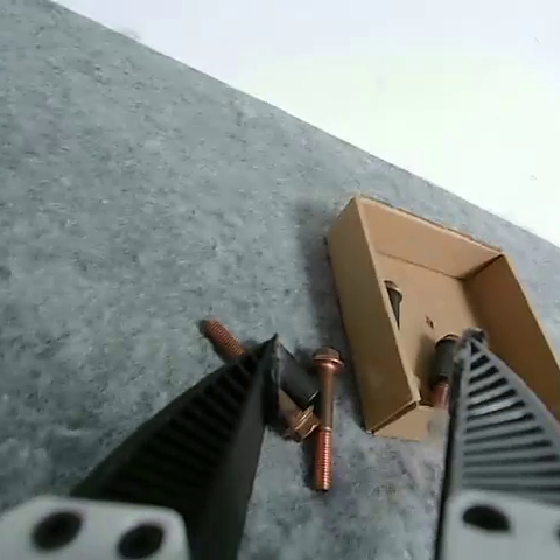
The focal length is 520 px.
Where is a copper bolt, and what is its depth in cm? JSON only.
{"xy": [326, 361], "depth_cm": 28.5}
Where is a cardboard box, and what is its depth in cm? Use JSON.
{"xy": [459, 282], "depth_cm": 43.8}
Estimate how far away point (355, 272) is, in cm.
33.3
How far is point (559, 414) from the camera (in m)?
0.353
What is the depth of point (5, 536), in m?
0.071
